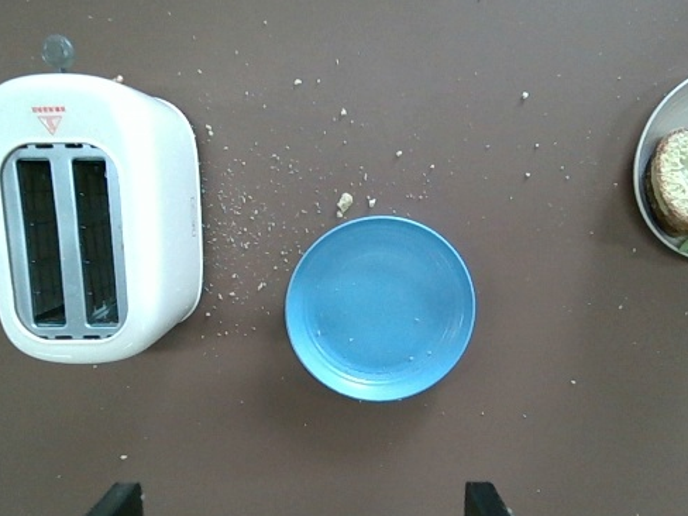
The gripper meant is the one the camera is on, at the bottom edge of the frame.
To be in line with the blue plate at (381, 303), the fingertips should slide five centimetres right.
The distance from the camera to the blue plate is fifty-nine centimetres.
